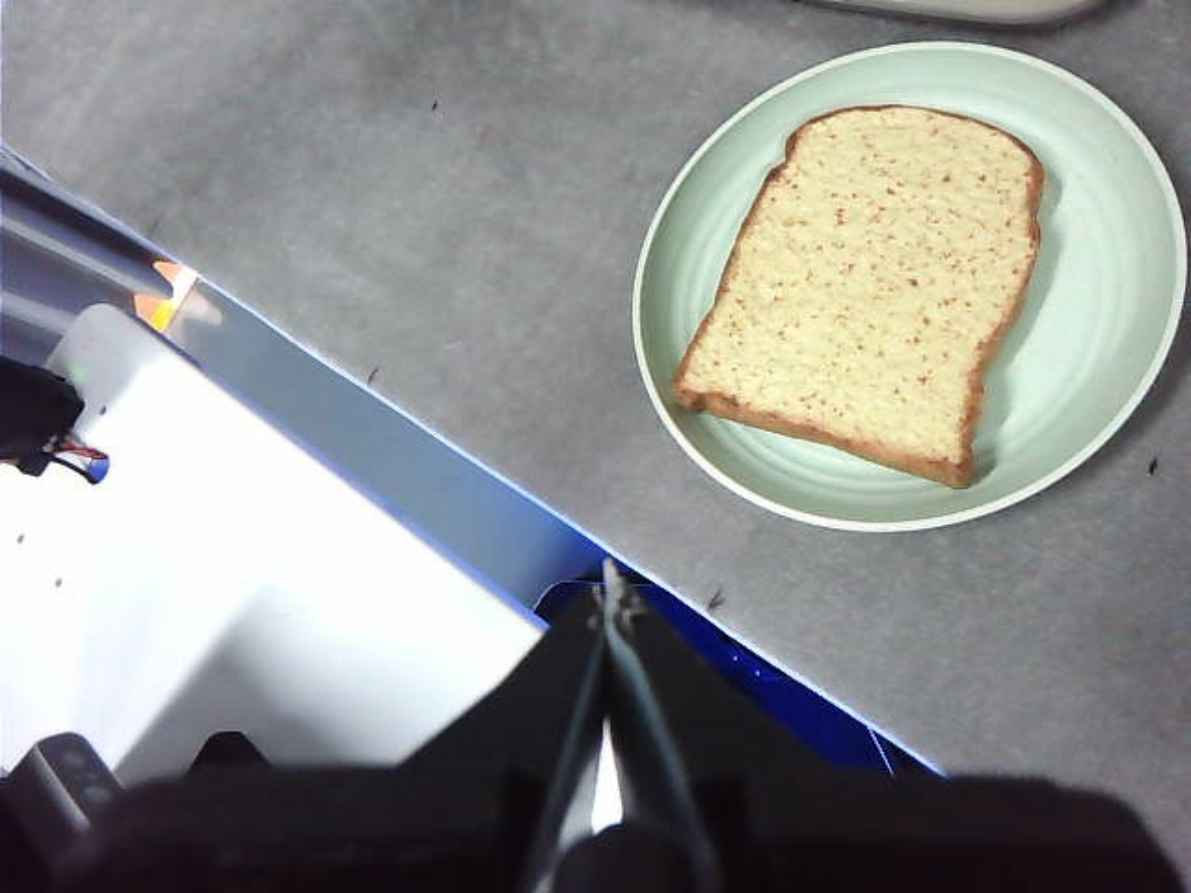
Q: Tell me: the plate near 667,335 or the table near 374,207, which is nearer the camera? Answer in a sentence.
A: The nearer to the camera, of the plate near 667,335 and the table near 374,207, is the plate.
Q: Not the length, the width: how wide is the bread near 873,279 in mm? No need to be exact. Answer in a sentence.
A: The bread near 873,279 is approximately 109 mm in width.
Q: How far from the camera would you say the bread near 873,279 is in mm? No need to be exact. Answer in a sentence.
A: The bread near 873,279 is at a depth of 320 mm.
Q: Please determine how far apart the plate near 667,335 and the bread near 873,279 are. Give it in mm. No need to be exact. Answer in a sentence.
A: The direct distance between the plate near 667,335 and the bread near 873,279 works out to 87 mm.
